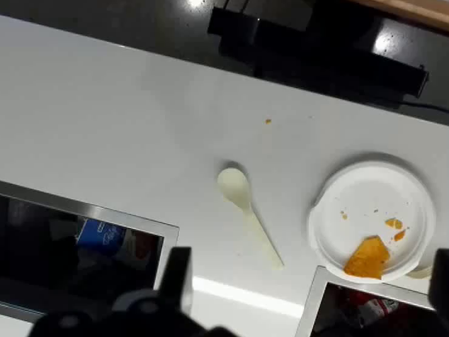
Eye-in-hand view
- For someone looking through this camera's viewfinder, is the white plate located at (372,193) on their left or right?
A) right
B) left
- A)
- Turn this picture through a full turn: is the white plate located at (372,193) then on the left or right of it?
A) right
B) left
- A)
